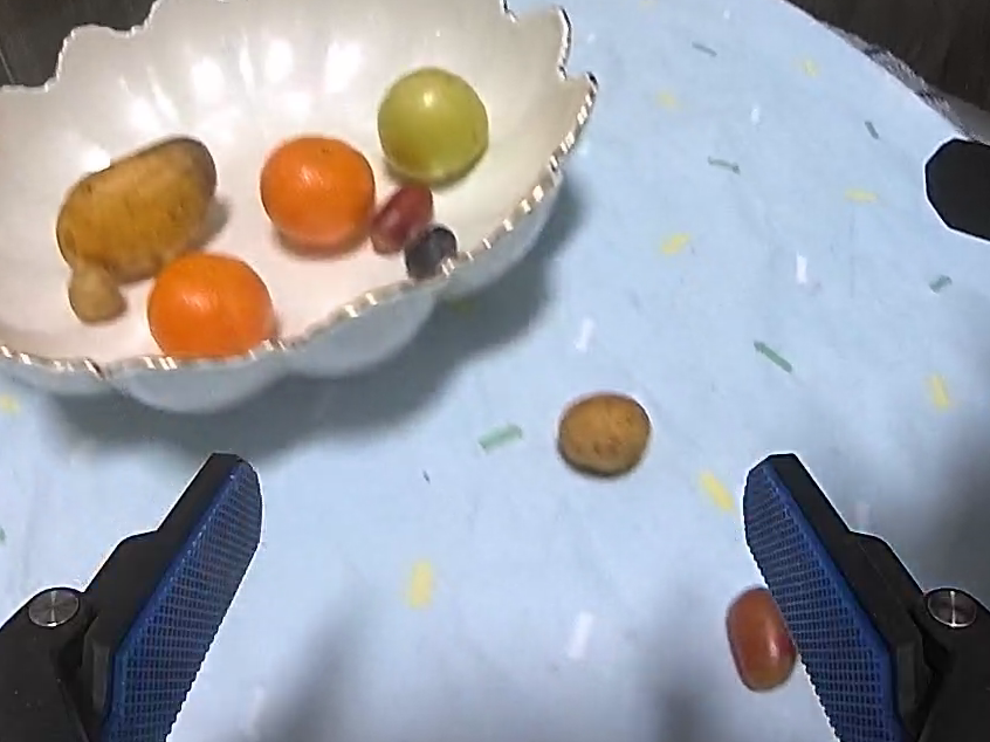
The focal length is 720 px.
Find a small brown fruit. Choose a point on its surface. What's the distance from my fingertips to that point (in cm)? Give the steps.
Where the fingertips would meet: pixel (497, 459), depth ≈ 13.1 cm
Small brown fruit: pixel (602, 435), depth ≈ 20.9 cm
Ahead = object depth - fingertip depth = 20.9 - 13.1 = 7.8 cm
Right of the fingertips ≈ 3.1 cm
Down from the fingertips ≈ 1.4 cm
Total distance = √(ahead² + right² + down²) = √(7.8² + 3.1² + 1.4²) = 8.5 cm
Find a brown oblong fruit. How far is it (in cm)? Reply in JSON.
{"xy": [137, 210], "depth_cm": 26.1}
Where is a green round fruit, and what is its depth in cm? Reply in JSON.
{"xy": [432, 125], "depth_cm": 29.2}
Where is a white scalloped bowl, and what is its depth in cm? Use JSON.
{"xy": [277, 38], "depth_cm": 36.9}
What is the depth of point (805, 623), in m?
0.085
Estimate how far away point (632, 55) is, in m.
0.401
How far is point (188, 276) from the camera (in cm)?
22.9
